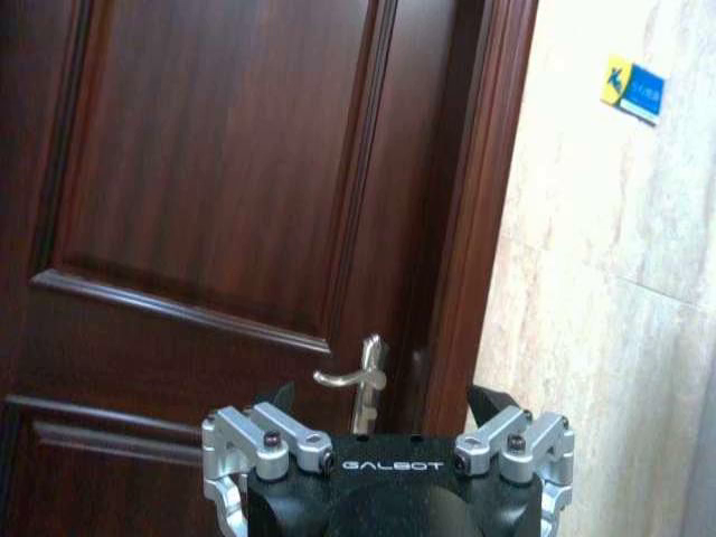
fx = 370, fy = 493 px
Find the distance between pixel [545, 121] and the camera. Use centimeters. about 55.7 centimetres
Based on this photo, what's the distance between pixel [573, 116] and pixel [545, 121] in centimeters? about 5.1 centimetres
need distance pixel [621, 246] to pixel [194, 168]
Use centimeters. about 68.0 centimetres
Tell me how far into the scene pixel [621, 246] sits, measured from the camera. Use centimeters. about 59.5 centimetres
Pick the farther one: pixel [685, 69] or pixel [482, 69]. pixel [685, 69]
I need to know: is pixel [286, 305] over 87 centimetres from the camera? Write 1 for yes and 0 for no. 0
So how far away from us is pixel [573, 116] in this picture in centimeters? about 56.7 centimetres
